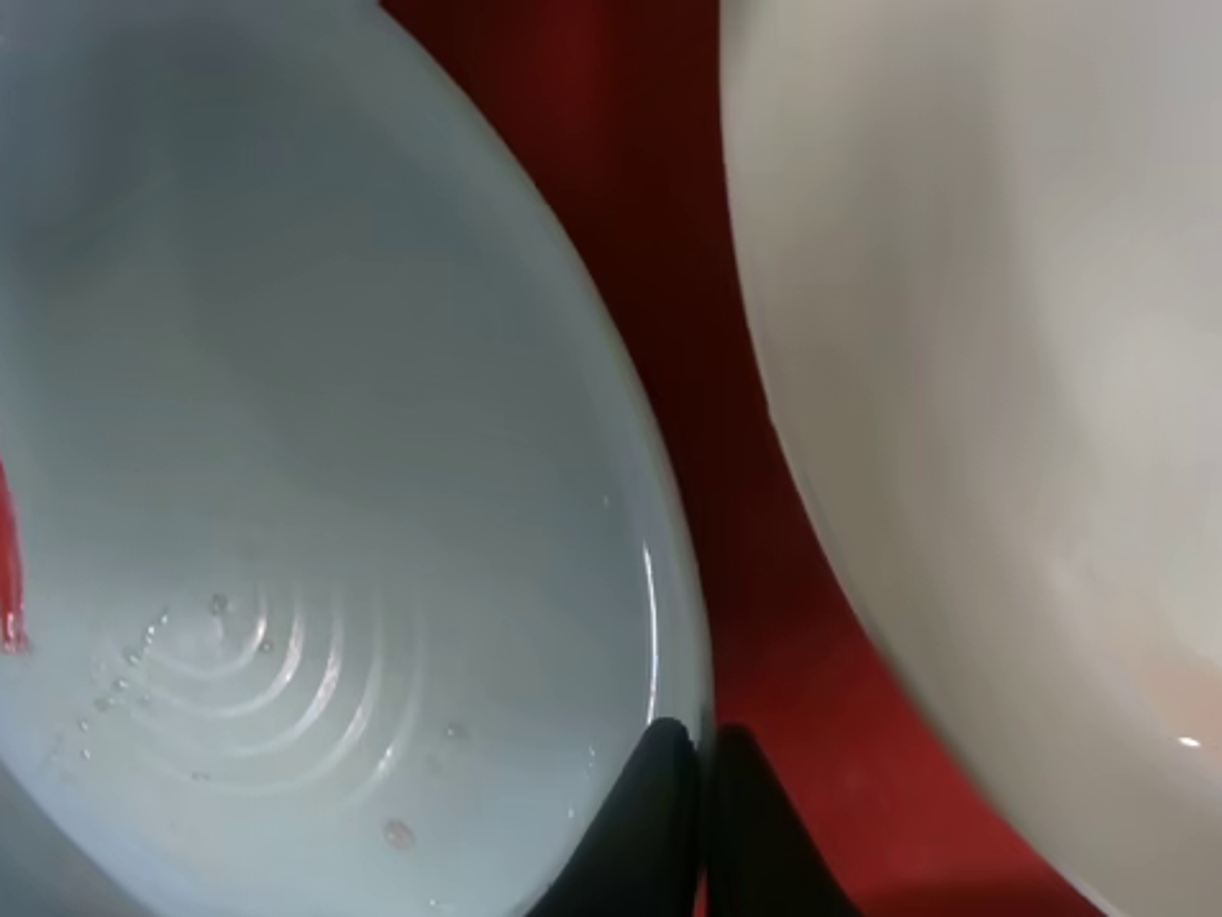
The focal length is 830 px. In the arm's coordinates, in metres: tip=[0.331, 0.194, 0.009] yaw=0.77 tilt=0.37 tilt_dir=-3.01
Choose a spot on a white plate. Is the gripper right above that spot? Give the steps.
White plate: at (1128, 226)
Going straight down, the gripper lands at: (723, 713)
Gap right in the picture ≈ 0.039 m
Gap up in the picture ≈ 0.059 m
Picture right, in the arm's axes = (cos(yaw), sin(yaw)) = (cos(0.77), sin(0.77)) = (0.718, 0.696)
Picture up, in the arm's axes = (-sin(yaw), cos(yaw)) = (-0.696, 0.718)
Move = gap right * picture right + gap up * picture up = 0.039 * (0.718, 0.696) + 0.059 * (-0.696, 0.718) = (-0.013, 0.070) m
Goal = tip + move = (0.331, 0.194) + (-0.013, 0.070) = (0.318, 0.264) m
Length of the move = sqrt((-0.013)^2 + 0.070^2) = 0.071 m
Lined up (within 0.02 m)? 0.071 >= 0.02, so no
